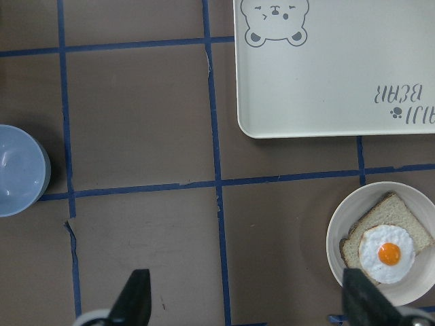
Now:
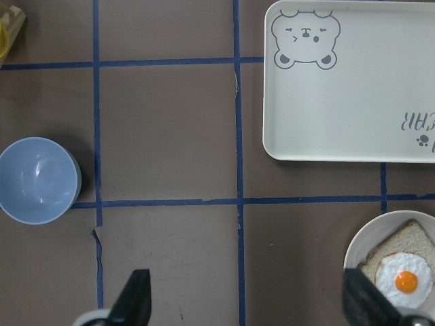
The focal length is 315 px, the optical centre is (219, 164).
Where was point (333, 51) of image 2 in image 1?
[303, 28]
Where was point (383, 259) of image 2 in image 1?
[365, 233]
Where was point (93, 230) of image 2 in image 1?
[66, 222]
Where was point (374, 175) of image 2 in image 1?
[351, 149]
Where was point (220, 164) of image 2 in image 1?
[196, 146]
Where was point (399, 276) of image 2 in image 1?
[381, 248]
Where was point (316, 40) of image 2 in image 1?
[286, 17]
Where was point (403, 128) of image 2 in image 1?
[376, 101]
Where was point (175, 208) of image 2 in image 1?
[151, 194]
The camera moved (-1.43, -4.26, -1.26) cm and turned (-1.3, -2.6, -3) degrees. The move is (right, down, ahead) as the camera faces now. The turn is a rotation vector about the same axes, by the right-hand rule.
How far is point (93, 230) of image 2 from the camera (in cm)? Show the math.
In image 1: (66, 222)
Lens distortion: small
Corrected for the turn = (66, 222) rotated by (1.3, 2.6, 3) degrees = (81, 206)
Shift in y = 206 − 230 = -24 px
Pixels from centre = 206 − 164 = 42 px
Depth = (focal length × move down − pixels from centre × move ahead) / shift = (315 × (-4.26) − 42 × (-1.26)) / (-24) = (-1341.9 − (-52.92)) / (-24) = -1288.98 / (-24) = 53.7 cm
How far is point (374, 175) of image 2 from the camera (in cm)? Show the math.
In image 1: (351, 149)
Lens distortion: small
Corrected for the turn = (351, 149) rotated by (1.3, 2.6, 3) degrees = (369, 149)
Shift in y = 149 − 175 = -26 px
Pixels from centre = 149 − 164 = -15 px
Depth = (focal length × move down − pixels from centre × move ahead) / shift = (315 × (-4.26) − (-15) × (-1.26)) / (-26) = (-1341.9 − 18.9) / (-26) = -1360.8 / (-26) = 52.3 cm
